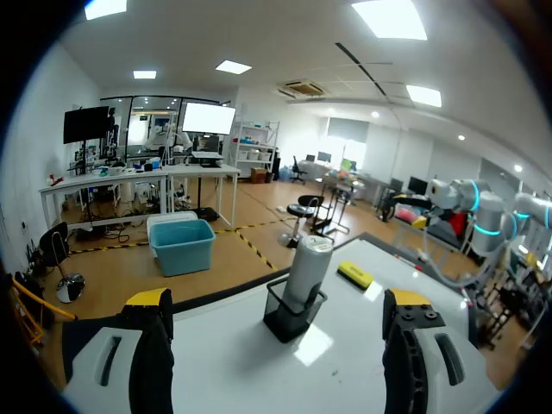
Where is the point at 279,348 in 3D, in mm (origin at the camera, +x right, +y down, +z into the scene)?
(-1, 238, 259)

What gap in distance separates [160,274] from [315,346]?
1.469m

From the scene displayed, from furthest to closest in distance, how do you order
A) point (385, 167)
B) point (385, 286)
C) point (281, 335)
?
point (385, 167) > point (385, 286) > point (281, 335)

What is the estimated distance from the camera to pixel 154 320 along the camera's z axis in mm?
55

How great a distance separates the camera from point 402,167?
379.5 centimetres

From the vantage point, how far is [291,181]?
561.7cm

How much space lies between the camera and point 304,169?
5742 mm

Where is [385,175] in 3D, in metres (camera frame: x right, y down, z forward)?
(2.774, -0.996, 4.160)

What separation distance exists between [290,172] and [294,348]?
215.54 inches

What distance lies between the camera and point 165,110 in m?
3.985

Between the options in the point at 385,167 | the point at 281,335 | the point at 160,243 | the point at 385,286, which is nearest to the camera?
the point at 281,335

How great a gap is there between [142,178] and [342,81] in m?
3.570

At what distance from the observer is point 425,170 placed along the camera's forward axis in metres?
3.332

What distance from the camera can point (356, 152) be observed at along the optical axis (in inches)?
183.78

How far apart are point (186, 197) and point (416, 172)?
16.405ft

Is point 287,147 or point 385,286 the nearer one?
point 385,286

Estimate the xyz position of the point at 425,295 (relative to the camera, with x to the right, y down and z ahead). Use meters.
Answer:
(0.480, 0.271, 0.414)

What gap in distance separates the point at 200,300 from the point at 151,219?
4.953 ft

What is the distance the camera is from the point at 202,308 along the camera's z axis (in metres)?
0.305

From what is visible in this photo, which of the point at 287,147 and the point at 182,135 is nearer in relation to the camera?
the point at 182,135

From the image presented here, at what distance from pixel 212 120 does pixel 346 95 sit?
10.641 ft

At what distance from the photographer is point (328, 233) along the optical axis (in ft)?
8.627

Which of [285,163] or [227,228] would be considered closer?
[227,228]
